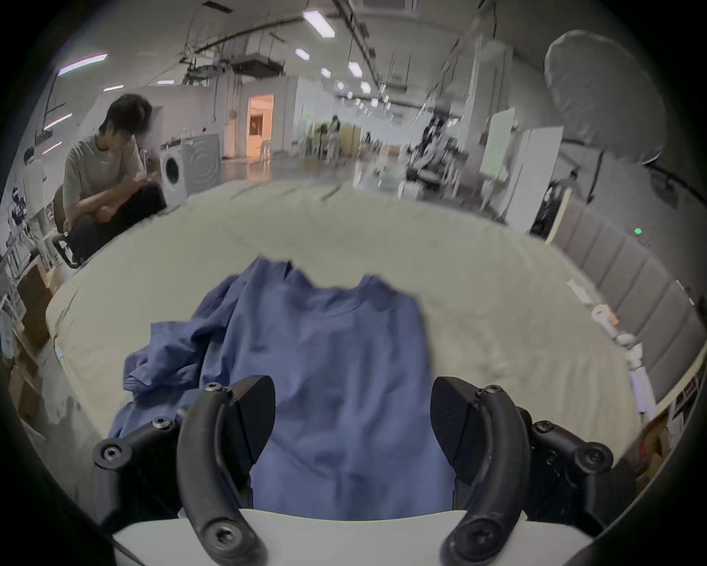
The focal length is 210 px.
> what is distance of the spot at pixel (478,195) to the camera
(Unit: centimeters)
406.4 centimeters.
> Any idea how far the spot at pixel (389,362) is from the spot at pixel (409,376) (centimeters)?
3.0 centimeters.
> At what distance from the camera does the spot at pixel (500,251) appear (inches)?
24.2 inches.
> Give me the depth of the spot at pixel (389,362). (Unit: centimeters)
23.6 centimeters.
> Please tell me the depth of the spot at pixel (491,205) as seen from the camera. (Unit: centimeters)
344.8 centimeters.
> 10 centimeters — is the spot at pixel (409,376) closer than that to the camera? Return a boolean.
False
